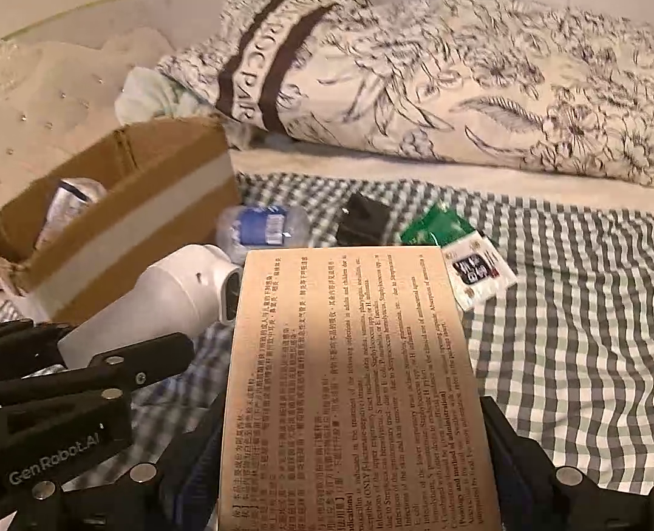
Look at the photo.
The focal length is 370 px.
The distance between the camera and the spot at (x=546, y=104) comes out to 442 millimetres.
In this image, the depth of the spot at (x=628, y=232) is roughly 335 millimetres.
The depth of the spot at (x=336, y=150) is 641 millimetres.
